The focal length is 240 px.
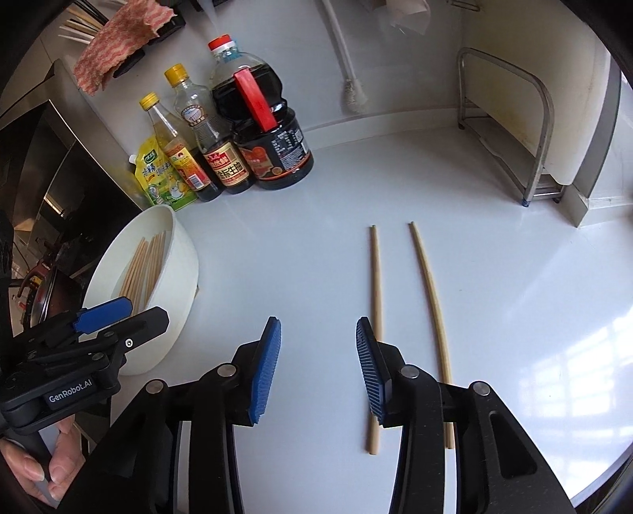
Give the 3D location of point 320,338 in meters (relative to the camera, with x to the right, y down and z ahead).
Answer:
(0.003, 0.068, 0.229)

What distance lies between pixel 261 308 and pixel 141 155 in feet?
1.430

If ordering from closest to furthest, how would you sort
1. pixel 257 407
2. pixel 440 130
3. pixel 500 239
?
pixel 257 407, pixel 500 239, pixel 440 130

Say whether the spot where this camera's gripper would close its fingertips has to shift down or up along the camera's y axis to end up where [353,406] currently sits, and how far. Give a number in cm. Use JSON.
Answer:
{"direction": "down", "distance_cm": 8.4}

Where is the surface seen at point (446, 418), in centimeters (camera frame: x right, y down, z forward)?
(4.4, 5.2, 6.3)

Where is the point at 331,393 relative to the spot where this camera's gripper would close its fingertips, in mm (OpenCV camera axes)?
(11, 75, 69)

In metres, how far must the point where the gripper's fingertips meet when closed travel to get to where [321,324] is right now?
0.109

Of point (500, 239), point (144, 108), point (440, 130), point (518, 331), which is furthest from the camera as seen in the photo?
point (440, 130)

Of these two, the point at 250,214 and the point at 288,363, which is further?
the point at 250,214

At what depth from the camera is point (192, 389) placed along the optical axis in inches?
2.76

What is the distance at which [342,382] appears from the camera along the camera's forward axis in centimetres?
20.0

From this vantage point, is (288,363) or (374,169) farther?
(374,169)

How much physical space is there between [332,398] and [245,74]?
369 millimetres

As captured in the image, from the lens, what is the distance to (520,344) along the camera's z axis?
0.160 m

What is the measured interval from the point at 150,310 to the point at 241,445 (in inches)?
6.45

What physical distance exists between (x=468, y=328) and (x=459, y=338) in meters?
0.013

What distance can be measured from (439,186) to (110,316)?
0.393m

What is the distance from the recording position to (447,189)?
275 mm

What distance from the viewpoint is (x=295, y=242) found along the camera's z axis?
11.92 inches

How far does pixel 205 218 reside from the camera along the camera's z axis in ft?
1.323

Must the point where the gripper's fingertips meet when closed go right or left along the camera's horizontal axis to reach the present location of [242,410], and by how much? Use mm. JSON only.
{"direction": "left", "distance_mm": 24}

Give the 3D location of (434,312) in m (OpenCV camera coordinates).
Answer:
(0.109, 0.041, 0.206)

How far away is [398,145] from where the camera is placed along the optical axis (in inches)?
13.75

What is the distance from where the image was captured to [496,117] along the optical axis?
0.223m

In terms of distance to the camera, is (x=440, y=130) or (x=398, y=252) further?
(x=440, y=130)

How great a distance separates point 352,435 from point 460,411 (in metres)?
0.146

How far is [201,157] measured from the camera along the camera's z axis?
36.0cm
